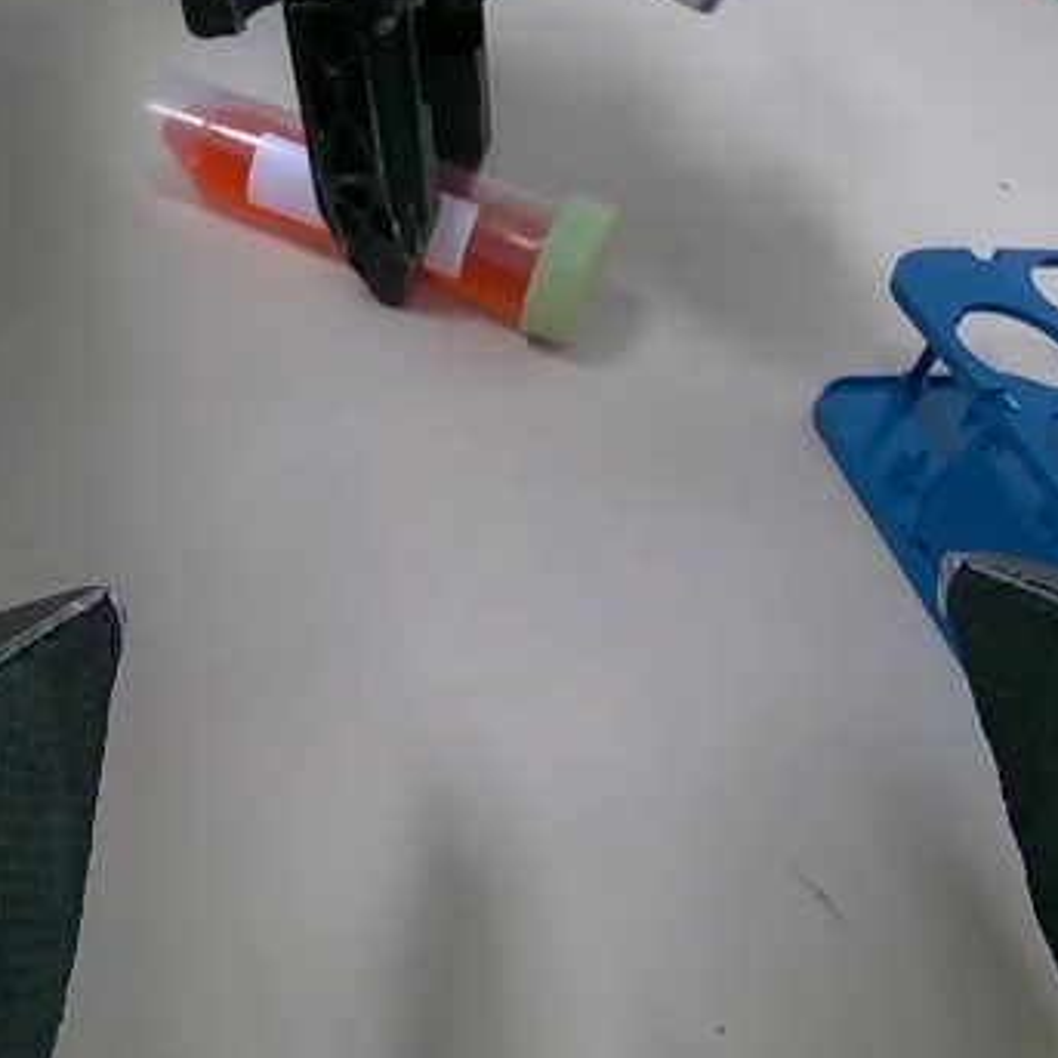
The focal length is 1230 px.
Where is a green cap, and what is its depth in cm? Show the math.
Position in the image: (575, 242)
Edges: (545, 340), (589, 201)
Apparent size = √((589 - 545)² + (340 - 201)²) = 146 px
Physical size ≈ 3.4 cm
Depth = focal length × physical size / apparent size = 1230 × 3.4 / 146 = 28.6 cm
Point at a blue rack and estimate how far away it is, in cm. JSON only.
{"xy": [967, 458], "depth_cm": 24.7}
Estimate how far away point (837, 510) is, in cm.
27.4
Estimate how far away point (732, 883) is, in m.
0.201
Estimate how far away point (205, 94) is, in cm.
30.8
